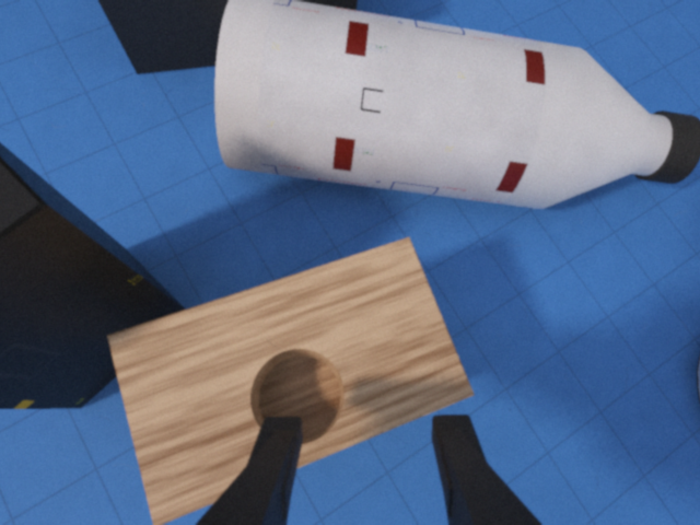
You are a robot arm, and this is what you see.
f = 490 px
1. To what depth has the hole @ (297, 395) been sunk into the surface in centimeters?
Around 2.1 cm.
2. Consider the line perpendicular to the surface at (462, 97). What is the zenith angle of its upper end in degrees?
Around 23 degrees.
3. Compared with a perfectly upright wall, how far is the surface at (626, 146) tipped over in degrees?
Around 43 degrees.
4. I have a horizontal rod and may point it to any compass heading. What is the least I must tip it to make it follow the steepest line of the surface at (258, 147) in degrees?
Around 73 degrees.
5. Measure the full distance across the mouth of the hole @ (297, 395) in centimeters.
Around 2.6 cm.
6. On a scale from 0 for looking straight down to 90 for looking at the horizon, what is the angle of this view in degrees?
Around 17 degrees.
